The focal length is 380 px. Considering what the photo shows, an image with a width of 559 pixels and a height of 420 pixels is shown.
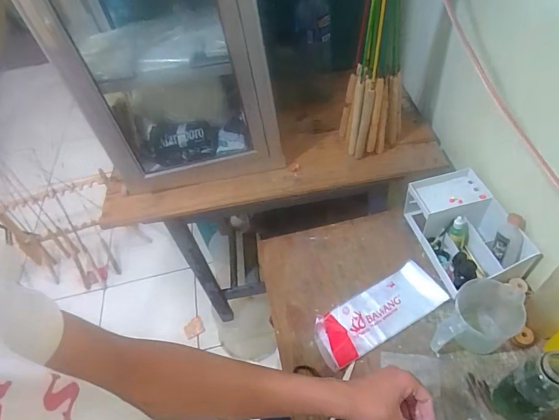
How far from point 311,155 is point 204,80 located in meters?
0.30

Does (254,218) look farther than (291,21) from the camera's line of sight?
Yes

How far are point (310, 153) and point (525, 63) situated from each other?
1.600ft

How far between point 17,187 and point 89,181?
0.30 metres

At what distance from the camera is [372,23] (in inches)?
30.93

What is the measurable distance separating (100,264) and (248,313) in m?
0.80

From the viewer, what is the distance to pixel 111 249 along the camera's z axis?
6.133ft

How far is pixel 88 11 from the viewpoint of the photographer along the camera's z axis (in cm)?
81.4

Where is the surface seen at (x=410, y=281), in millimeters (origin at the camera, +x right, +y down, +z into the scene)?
(260, 140, 724)

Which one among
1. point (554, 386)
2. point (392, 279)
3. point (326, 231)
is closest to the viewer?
point (554, 386)

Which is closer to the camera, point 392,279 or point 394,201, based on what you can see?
point 392,279

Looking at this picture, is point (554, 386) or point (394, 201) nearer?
point (554, 386)

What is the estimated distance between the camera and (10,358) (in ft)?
0.82

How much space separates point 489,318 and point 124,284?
59.25 inches

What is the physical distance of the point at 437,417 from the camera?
58.6 cm

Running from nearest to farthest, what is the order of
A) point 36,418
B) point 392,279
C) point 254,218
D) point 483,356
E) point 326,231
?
point 36,418
point 483,356
point 392,279
point 326,231
point 254,218

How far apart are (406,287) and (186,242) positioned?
54.5cm

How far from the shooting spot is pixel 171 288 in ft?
5.52

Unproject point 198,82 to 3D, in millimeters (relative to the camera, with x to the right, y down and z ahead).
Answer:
(-181, -286, 859)

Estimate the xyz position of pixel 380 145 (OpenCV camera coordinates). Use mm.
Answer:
(239, -152, 868)

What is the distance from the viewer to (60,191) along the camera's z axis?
5.481 ft

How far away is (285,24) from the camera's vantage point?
0.94 metres

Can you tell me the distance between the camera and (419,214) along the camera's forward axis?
84.5 centimetres
